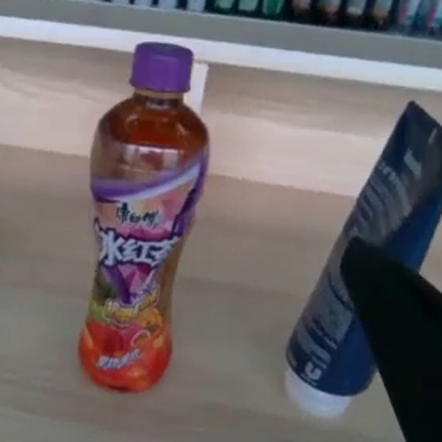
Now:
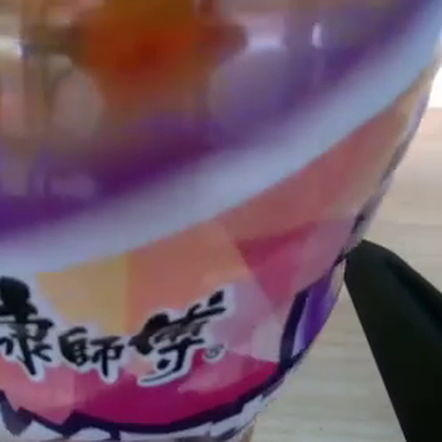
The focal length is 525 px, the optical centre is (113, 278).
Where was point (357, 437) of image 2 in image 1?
[237, 339]
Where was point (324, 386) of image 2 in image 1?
[228, 319]
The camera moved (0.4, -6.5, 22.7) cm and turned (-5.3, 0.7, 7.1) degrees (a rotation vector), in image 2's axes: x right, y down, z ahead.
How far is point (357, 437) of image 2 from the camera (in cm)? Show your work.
In image 1: (237, 339)
Lens distortion: small
Corrected for the turn = (237, 339) rotated by (5.3, -0.7, -7.1) degrees = (233, 275)
Disparity in y = 275 − 437 = -162 px
Pixels from centre = 275 − 278 = -3 px
Depth = (focal length × move down − pixels from centre × move ahead) ÷ disparity = (525 × (-6.5) − (-3) × 22.7) ÷ (-162) = (-3412.5 − (-68.1)) ÷ (-162) = -3344.4 ÷ (-162) = 20.6 cm
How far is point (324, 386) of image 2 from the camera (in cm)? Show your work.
In image 1: (228, 319)
Lens distortion: small
Corrected for the turn = (228, 319) rotated by (5.3, -0.7, -7.1) degrees = (222, 256)
Disparity in y = 256 − 386 = -130 px
Pixels from centre = 256 − 278 = -22 px
Depth = (focal length × move down − pixels from centre × move ahead) ÷ disparity = (525 × (-6.5) − (-22) × 22.7) ÷ (-130) = (-3412.5 − (-499.4)) ÷ (-130) = -2913.1 ÷ (-130) = 22.4 cm
